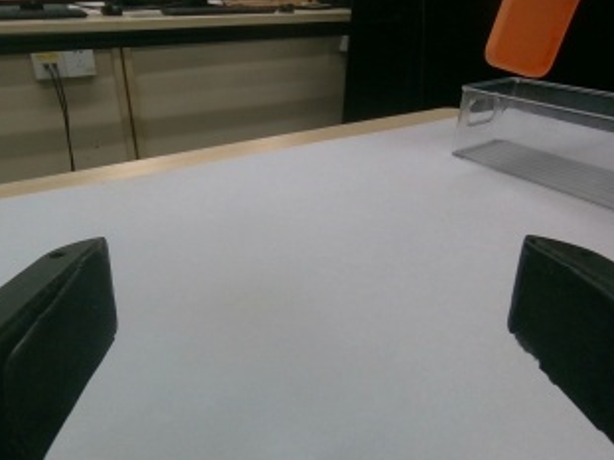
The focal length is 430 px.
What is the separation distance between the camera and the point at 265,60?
1.624 meters

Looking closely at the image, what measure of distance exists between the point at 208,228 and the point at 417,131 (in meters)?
0.332

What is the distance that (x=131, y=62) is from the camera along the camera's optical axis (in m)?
1.349

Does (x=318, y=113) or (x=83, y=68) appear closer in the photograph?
(x=83, y=68)

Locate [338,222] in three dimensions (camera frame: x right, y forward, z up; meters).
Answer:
(0.024, 0.341, 0.006)

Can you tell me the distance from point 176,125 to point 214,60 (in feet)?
0.884

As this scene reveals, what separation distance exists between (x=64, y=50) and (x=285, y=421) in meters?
1.367

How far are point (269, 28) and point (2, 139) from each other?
0.920 metres

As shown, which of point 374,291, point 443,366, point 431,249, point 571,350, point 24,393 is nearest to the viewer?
point 24,393

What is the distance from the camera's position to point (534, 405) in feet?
0.663

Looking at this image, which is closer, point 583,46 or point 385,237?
point 385,237

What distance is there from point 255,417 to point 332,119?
1.871 m

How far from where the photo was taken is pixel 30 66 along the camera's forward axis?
1160 millimetres

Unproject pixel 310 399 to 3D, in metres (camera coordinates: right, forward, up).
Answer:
(0.001, 0.196, -0.077)

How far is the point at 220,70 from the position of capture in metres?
1.536

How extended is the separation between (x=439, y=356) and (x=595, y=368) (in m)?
0.154

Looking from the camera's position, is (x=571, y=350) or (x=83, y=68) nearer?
(x=571, y=350)

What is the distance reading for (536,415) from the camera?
197 mm

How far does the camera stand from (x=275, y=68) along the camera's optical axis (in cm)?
166.5

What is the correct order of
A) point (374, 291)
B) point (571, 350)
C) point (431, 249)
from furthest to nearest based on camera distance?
point (431, 249), point (374, 291), point (571, 350)

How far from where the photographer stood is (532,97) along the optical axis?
1.592 ft

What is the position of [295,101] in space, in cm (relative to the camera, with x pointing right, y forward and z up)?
(-5.3, 179.3, 53.8)

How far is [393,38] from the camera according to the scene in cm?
144.6
